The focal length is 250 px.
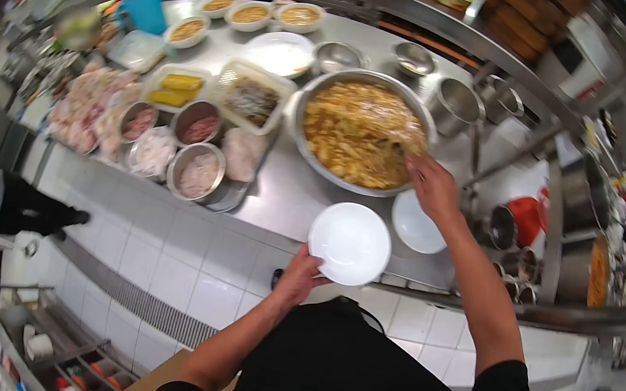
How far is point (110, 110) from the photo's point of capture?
0.550 metres

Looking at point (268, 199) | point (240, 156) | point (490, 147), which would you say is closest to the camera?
point (240, 156)

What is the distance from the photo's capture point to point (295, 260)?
0.494m

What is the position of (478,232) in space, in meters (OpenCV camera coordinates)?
(0.521, 0.106, 0.650)

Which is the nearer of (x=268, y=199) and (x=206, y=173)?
(x=206, y=173)

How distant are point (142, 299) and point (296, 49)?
5.520 feet

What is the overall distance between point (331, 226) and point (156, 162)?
442mm

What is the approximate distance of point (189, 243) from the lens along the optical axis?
138.7 centimetres

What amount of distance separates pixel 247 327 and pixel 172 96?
0.647m

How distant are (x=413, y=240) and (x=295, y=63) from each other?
0.611 meters

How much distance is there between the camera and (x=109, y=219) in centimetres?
141.9

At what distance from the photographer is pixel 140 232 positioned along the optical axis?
54.69 inches

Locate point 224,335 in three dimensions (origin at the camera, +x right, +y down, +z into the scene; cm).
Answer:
(-15.8, 24.7, 37.2)

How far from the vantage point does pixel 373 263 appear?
498mm

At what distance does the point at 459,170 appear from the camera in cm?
68.6

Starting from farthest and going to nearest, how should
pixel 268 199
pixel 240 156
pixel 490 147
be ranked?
pixel 490 147 > pixel 268 199 > pixel 240 156

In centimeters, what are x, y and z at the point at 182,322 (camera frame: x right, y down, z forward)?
(-84.0, 80.6, 128.4)

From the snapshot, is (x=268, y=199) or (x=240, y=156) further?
(x=268, y=199)

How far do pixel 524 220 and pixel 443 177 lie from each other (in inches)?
19.73

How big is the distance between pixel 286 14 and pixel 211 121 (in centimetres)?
52.6

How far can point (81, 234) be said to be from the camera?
148.6 centimetres

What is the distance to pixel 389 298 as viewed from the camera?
4.536 ft
